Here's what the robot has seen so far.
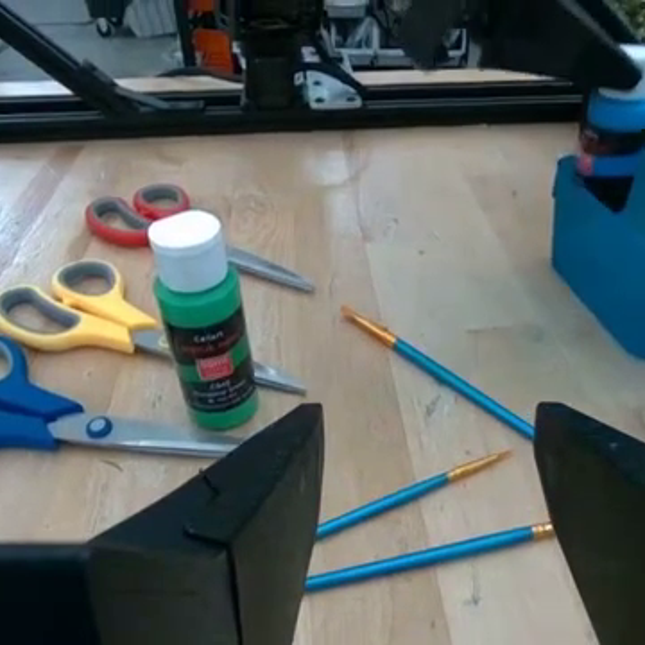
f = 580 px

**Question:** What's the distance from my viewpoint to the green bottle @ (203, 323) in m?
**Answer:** 0.229

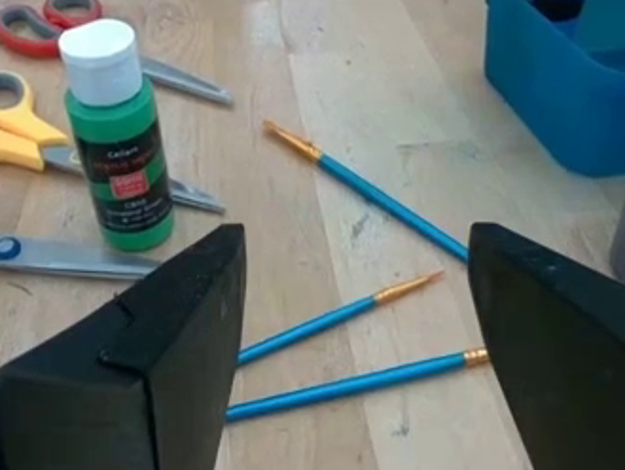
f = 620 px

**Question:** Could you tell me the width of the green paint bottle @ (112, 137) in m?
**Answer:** 0.032

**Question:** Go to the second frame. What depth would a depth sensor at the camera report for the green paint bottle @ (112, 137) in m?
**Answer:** 0.228

